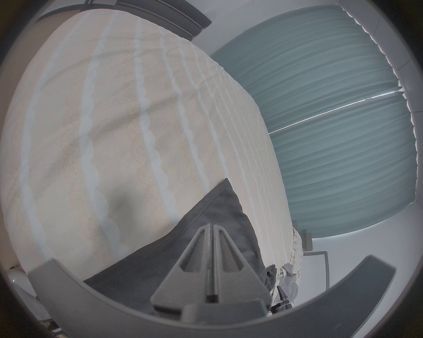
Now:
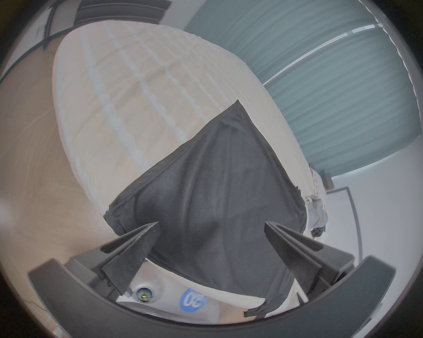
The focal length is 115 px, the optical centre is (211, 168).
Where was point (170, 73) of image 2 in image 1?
[146, 118]
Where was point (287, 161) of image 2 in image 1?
[272, 236]
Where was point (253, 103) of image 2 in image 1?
[255, 165]
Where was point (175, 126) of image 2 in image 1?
[115, 241]
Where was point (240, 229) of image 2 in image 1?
out of view
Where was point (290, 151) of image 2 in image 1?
[279, 218]
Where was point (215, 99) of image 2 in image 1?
[205, 173]
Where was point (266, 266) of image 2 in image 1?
out of view
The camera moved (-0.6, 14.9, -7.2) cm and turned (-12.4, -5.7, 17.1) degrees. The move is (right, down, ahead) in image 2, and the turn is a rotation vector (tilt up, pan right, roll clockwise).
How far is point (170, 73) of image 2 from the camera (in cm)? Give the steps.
Match in image 1: (146, 118)
Lens distortion: too large to triangulate
Estimated depth ≈ 20.9 cm
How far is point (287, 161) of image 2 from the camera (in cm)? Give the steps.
Match in image 1: (272, 236)
Lens distortion: too large to triangulate
Estimated depth ≈ 52.7 cm
